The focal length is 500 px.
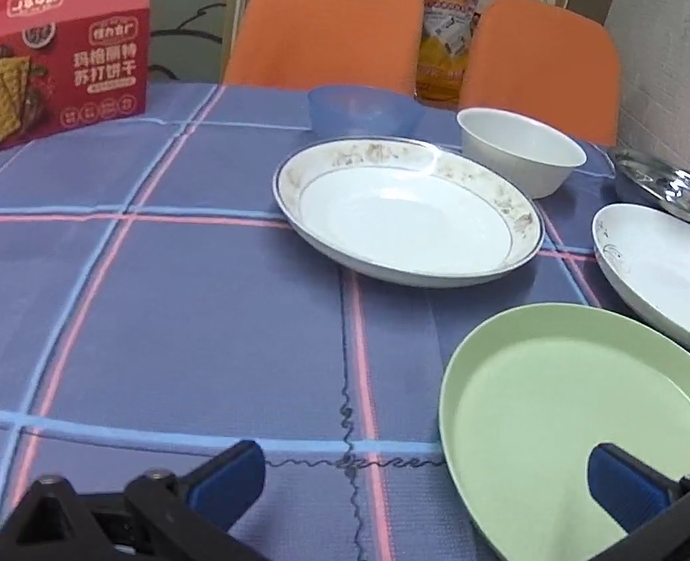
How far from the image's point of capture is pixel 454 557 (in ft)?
0.513

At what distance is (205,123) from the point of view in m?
0.432

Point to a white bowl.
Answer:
(520, 148)

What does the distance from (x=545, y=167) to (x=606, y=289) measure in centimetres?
10.4

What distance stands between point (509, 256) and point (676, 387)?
12.9cm

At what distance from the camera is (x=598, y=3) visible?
1.177 metres

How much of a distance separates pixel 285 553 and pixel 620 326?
21.2cm

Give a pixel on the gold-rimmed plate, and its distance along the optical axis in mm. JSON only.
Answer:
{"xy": [410, 215], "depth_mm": 337}

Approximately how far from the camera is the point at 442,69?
1211 millimetres

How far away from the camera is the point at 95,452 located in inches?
6.84

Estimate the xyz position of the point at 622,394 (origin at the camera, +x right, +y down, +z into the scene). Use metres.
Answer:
(0.144, 0.058, 0.226)

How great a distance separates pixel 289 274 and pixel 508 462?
0.499 ft

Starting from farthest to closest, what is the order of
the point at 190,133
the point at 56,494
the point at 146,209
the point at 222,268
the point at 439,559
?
the point at 190,133 → the point at 146,209 → the point at 222,268 → the point at 439,559 → the point at 56,494

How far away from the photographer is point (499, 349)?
237 millimetres

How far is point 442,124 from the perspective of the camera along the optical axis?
50.2 centimetres

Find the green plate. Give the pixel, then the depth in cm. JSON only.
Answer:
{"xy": [584, 410], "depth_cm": 21.6}

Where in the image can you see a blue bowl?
(360, 108)

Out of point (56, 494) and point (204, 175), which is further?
point (204, 175)

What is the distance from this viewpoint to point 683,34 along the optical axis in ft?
2.798

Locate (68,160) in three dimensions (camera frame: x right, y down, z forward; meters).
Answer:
(-0.232, -0.102, 0.360)

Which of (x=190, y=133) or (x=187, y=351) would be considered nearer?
(x=187, y=351)

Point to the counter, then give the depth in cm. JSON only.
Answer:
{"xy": [116, 316], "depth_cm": 23.4}

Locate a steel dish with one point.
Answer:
(670, 192)
